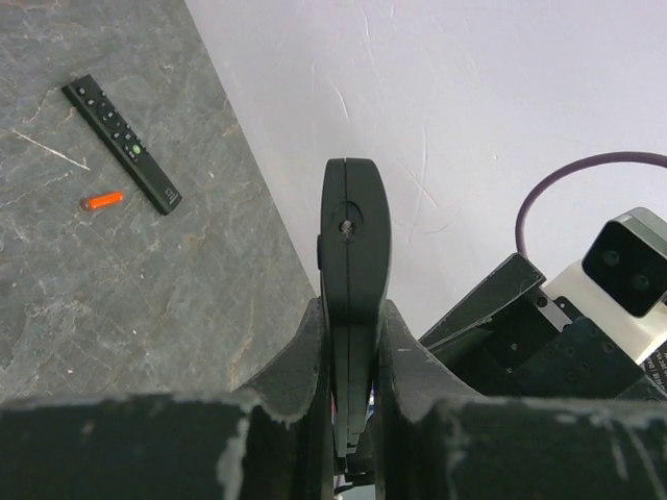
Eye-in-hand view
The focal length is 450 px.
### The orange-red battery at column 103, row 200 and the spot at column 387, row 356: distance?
I get 16.0 in.

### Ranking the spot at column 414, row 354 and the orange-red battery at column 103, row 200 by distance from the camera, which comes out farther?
I'd go with the orange-red battery at column 103, row 200.

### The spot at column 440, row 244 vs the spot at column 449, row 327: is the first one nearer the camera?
No

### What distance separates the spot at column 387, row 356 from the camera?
It's 3.7 in away.

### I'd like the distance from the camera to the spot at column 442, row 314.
Somewhere near 31.9 in.

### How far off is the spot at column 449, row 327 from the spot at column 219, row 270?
approx 15.9 in

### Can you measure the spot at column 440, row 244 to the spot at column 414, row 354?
Just about 27.4 in.

